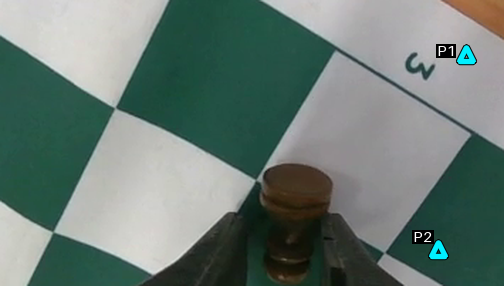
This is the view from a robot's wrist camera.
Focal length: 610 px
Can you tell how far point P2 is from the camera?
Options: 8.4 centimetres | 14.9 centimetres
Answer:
14.9 centimetres
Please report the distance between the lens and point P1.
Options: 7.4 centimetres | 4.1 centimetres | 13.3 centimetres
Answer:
13.3 centimetres
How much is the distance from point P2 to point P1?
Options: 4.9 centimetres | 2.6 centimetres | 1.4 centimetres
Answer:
4.9 centimetres
